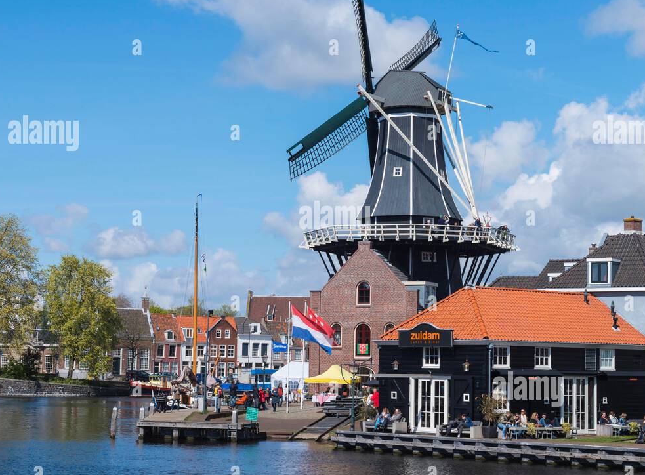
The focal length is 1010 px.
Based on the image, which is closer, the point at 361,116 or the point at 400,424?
the point at 400,424

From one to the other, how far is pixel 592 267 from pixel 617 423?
11754 mm

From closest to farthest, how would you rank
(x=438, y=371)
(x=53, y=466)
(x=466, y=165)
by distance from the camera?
(x=53, y=466)
(x=438, y=371)
(x=466, y=165)

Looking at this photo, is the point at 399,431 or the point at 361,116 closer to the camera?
the point at 399,431

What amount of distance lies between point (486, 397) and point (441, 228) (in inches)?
857

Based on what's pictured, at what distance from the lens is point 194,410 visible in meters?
52.5

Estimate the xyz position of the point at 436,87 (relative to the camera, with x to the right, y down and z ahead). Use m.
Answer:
(7.55, -9.91, 66.66)

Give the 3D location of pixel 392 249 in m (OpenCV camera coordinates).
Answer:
(4.55, 0.79, 65.20)

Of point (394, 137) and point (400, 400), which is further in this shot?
point (394, 137)

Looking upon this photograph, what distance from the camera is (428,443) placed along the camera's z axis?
1642 inches

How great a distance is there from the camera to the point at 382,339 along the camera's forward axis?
4789 centimetres

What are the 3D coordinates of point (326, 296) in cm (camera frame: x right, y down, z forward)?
(26, 380, 6528)

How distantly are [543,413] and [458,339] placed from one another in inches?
203

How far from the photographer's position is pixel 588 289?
5455 centimetres

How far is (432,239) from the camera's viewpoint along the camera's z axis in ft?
208

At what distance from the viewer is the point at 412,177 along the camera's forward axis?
215 ft

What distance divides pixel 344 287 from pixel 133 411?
735 inches

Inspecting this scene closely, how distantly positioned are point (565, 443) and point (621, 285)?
1680 cm

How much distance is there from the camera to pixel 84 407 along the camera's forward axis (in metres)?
76.0

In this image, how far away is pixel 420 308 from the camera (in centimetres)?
6285

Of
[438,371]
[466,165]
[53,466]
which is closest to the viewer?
[53,466]

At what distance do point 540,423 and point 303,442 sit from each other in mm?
11363

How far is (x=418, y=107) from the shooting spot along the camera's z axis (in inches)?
2602
